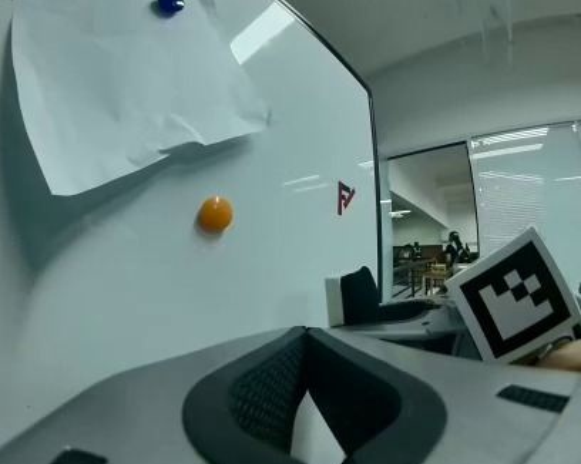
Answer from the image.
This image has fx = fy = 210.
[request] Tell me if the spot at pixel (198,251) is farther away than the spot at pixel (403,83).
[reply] no
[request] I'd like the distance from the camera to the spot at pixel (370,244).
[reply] 0.418 m
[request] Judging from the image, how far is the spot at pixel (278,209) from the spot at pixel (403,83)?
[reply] 2.836 m
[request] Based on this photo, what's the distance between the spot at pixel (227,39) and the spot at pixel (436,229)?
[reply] 3.368 m
